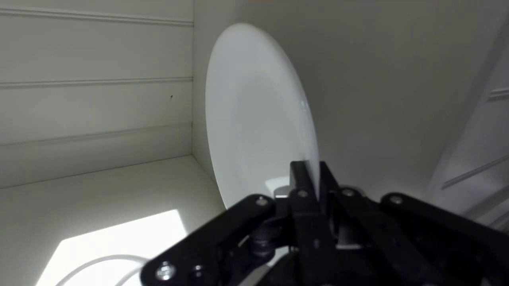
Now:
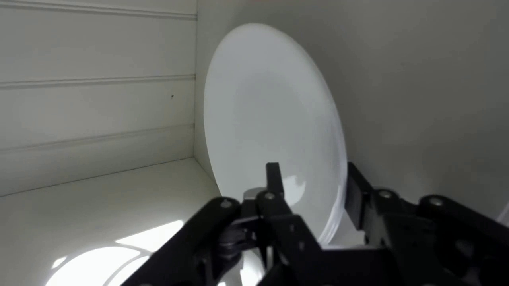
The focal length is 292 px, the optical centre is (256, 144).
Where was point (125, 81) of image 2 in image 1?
[128, 82]
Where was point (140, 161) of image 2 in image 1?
[142, 157]
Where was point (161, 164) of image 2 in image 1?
[161, 160]
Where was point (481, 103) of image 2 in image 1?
[410, 84]
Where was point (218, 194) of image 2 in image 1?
[213, 188]
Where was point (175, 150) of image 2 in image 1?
[175, 148]
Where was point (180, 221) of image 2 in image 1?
[176, 211]
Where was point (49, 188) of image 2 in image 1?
[58, 180]
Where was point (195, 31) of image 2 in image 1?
[192, 37]
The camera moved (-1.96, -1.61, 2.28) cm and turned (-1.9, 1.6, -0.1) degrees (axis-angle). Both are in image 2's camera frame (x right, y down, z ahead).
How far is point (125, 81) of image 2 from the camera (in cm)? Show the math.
In image 1: (128, 82)
Lens distortion: small
Corrected for the turn = (128, 82) rotated by (1.9, -1.6, 0.1) degrees = (117, 71)
Parallax in y = 71 − 81 = -10 px
Pixels from centre = 71 − 144 = -73 px
Depth = (focal length × move down − pixels from centre × move ahead) / parallax = (292 × (-1.61) − (-73) × 2.28) / (-10) = (-470.12 − (-166.44)) / (-10) = -303.68 / (-10) = 30.4 cm
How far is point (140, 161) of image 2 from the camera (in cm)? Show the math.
In image 1: (142, 157)
Lens distortion: small
Corrected for the turn = (142, 157) rotated by (1.9, -1.6, 0.1) degrees = (133, 147)
Parallax in y = 147 − 161 = -14 px
Pixels from centre = 147 − 144 = 3 px
Depth = (focal length × move down − pixels from centre × move ahead) / parallax = (292 × (-1.61) − 3 × 2.28) / (-14) = (-470.12 − 6.84) / (-14) = -476.96 / (-14) = 34.1 cm
